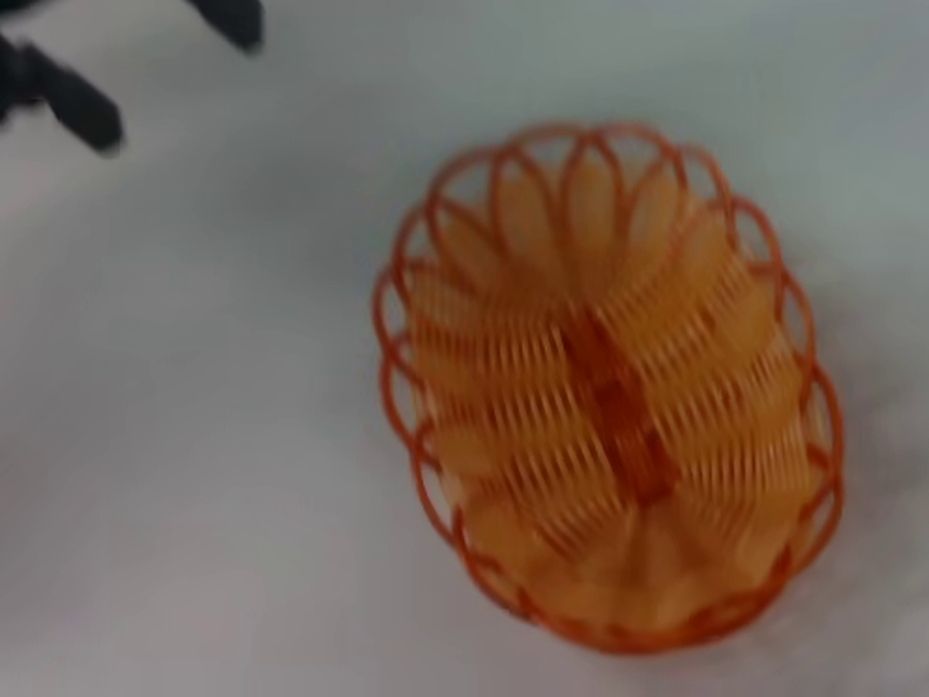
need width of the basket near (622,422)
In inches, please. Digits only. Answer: 5.2
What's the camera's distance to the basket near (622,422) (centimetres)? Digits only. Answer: 34.9
